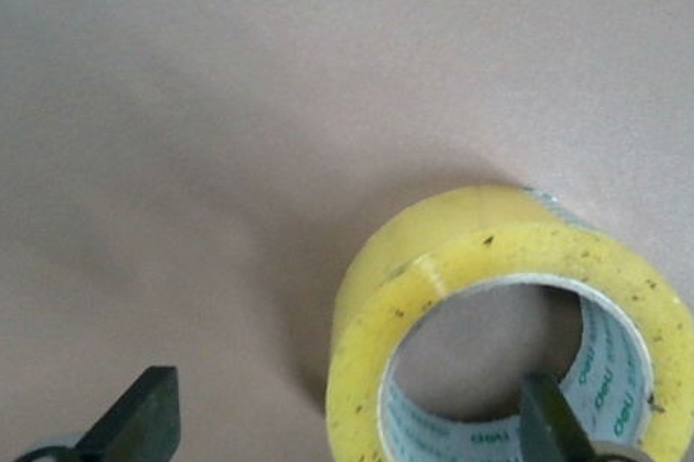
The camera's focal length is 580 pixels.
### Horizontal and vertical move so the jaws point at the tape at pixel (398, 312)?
right by 13 mm; up by 31 mm

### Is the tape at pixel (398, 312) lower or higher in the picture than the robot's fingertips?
higher

